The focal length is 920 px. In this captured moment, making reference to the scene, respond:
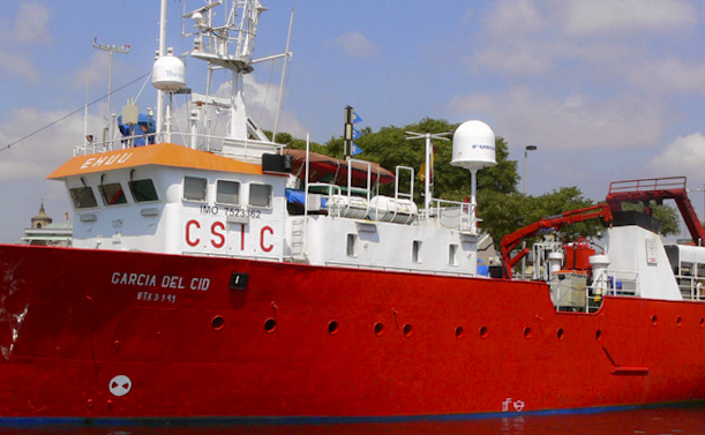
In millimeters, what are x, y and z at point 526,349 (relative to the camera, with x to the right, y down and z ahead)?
(4640, 3508, 24983)

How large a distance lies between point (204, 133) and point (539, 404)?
11600 mm

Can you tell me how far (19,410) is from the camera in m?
18.3

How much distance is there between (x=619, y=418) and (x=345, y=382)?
9.04m

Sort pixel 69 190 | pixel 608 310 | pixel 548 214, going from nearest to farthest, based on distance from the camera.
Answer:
pixel 69 190, pixel 608 310, pixel 548 214

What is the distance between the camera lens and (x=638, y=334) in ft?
92.0

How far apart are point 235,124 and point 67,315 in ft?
23.9

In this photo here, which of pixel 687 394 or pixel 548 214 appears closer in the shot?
pixel 687 394

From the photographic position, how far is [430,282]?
2286cm

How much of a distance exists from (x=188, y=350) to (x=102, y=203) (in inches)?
178

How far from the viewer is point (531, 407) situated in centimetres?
2526

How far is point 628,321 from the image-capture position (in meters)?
27.7

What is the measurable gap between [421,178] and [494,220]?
20.4m

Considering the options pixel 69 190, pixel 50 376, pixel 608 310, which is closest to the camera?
pixel 50 376

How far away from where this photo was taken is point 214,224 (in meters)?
20.7

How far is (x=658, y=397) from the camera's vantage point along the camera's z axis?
1144 inches

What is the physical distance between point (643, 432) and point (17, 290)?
1558 centimetres

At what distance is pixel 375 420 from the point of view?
2207 centimetres

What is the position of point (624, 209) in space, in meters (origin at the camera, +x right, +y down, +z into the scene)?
(9.09, -0.28, 31.37)

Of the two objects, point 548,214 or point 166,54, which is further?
point 548,214

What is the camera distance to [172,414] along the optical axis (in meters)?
19.5

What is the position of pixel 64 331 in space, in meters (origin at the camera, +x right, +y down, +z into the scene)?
(-5.79, 2.29, 18.32)

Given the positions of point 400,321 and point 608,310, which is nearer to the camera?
point 400,321
